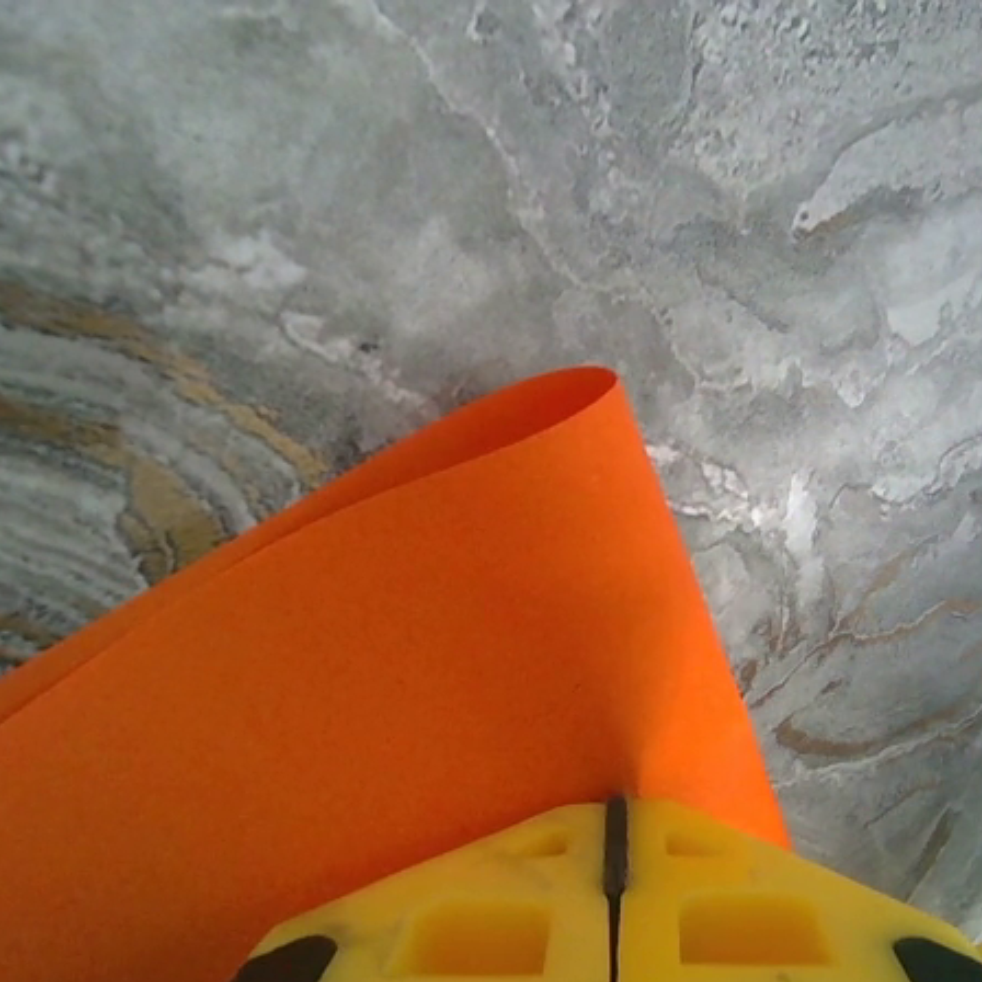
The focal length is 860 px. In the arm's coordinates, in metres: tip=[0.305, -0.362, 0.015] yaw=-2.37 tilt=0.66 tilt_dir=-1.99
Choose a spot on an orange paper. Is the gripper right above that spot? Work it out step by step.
Orange paper: at (461, 645)
Spot straight below the gripper: (601, 842)
Offset right in the picture ~ -0.019 m
Offset up in the picture ~ 0.028 m
Picture right, in the arm's axes = (cos(yaw), sin(yaw)) = (cos(-2.37), sin(-2.37)) = (-0.717, -0.697)
Picture up, in the arm's axes = (-sin(yaw), cos(yaw)) = (0.697, -0.717)
Move = offset right * picture right + offset up * picture up = -0.019 * (-0.717, -0.697) + 0.028 * (0.697, -0.717) = (0.033, -0.007) m
Goal = tip + move = (0.305, -0.362) + (0.033, -0.007) = (0.338, -0.369) m
Length of the move = sqrt(0.033**2 + (-0.007)**2) = 0.034 m
Lined up (within 0.02 m)? 0.034 >= 0.02, so no
